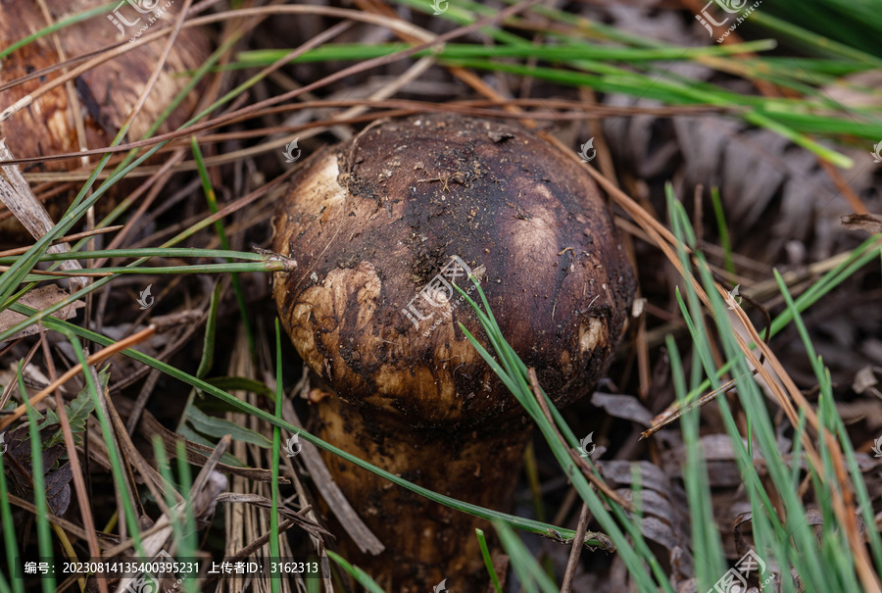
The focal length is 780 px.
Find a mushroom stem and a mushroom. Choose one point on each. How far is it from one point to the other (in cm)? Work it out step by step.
Mushroom stem: pixel (429, 469), depth ≈ 13.7 cm
Mushroom: pixel (411, 319), depth ≈ 11.6 cm
Offset across the image ≈ 2.7 cm
Depth offset = 13.7 - 11.6 = 2.1 cm
Distance = sqrt(offset across the image^2 + depth offset^2) = sqrt(2.7^2 + 2.1^2) = 3.4 cm
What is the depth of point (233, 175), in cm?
18.2
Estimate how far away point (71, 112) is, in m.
0.147
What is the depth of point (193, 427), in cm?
14.3
